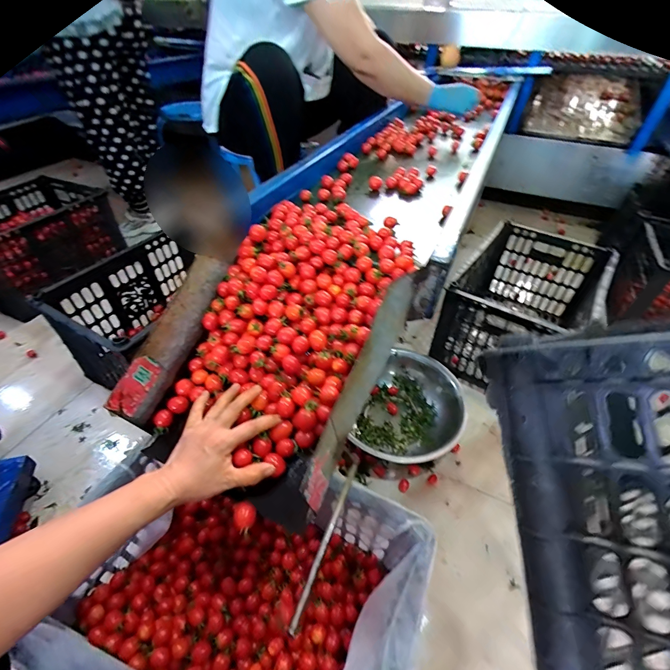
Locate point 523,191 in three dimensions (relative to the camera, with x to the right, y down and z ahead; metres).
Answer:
(0.863, -0.660, 1.594)

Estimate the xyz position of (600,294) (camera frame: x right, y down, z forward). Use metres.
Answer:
(0.668, -0.101, 0.874)

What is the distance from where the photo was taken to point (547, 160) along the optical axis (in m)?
1.475

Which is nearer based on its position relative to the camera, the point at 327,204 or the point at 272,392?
the point at 272,392

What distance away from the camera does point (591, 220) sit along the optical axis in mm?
1610

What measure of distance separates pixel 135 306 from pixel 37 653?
2.620 ft

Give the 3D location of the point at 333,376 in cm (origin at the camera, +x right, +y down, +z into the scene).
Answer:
(-0.2, 5.7, 47.1)

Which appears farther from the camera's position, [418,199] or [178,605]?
[418,199]

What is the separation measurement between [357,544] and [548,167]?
5.394 ft

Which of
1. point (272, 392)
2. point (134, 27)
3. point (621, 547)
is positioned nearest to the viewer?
point (621, 547)

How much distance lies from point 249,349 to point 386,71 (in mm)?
820

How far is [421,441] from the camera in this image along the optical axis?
0.859m

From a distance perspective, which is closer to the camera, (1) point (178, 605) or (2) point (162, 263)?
(1) point (178, 605)

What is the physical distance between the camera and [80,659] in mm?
416

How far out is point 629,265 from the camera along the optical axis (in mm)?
1159

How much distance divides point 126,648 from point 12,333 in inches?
37.04

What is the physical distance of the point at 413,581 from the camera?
443mm

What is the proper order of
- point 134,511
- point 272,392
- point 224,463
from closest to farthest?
point 134,511
point 224,463
point 272,392

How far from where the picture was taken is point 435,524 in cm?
74.5

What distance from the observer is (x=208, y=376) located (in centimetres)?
50.3

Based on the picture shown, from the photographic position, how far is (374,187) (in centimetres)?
73.0

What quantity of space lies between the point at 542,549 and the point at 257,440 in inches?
12.28

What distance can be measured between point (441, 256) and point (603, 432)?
0.294 meters
